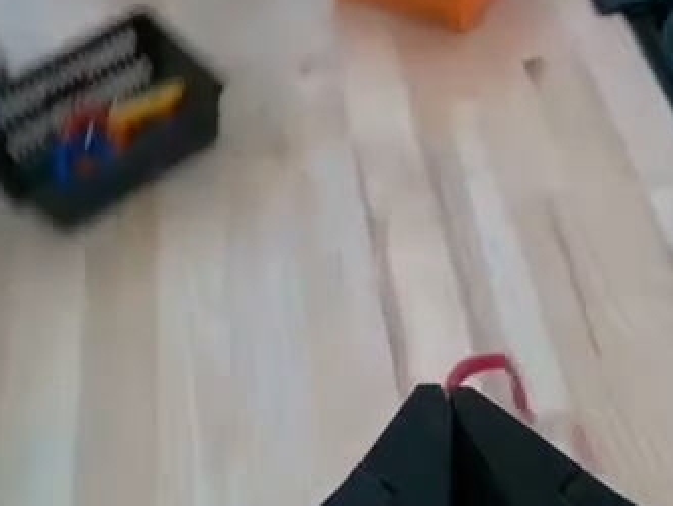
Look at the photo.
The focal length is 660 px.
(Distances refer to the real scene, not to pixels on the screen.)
The estimated distance from the point at (385,472) to the point at (162,183) is forty-three centimetres.
The scene depth at the point at (603,336) is thirty-eight centimetres.
Measured from the camera, the point at (162,183) is forty-seven centimetres away.
From the lens, the point at (336,468) is about thirty-five centimetres away.
Seen from the camera, the point at (385,472) lies at a depth of seven centimetres.
The camera sees the point at (413,424) at a depth of nine centimetres.
The distance from the camera to the point at (661,326) is thirty-seven centimetres.
From the lens, the point at (285,118) is about fifty centimetres away.
